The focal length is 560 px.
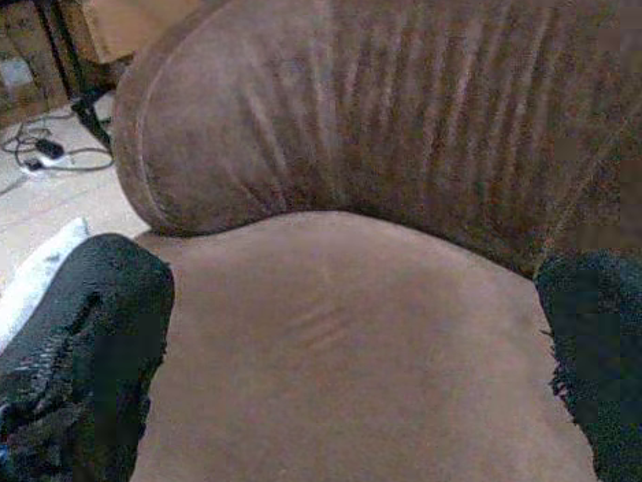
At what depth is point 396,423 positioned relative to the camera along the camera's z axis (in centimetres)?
52.9

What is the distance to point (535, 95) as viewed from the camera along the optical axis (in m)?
0.64

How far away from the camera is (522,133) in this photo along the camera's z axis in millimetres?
656

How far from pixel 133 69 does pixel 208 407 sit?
1.564 ft

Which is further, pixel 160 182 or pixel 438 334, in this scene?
pixel 160 182

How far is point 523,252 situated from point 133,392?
681 millimetres

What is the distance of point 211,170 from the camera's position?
77.4 cm

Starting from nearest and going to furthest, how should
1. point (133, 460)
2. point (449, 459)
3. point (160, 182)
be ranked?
point (133, 460) < point (449, 459) < point (160, 182)

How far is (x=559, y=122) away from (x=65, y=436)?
655mm

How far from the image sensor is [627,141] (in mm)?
565

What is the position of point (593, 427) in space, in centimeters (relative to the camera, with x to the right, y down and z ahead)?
(4.3, 2.9, 8.8)

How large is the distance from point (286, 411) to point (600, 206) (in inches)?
15.34

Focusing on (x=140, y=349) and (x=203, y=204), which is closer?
(x=140, y=349)

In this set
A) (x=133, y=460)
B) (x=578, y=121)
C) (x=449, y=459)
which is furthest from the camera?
(x=578, y=121)

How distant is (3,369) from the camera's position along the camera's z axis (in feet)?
0.20

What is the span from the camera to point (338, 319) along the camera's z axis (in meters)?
0.63

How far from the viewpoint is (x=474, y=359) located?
59.7 cm

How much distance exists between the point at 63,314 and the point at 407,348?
1.826ft

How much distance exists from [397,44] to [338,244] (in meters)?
0.28

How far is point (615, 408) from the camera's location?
0.08 meters

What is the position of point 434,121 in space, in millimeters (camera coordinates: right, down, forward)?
(148, -156, 719)

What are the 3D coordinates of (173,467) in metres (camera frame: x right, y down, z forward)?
(-0.137, 0.210, 0.519)
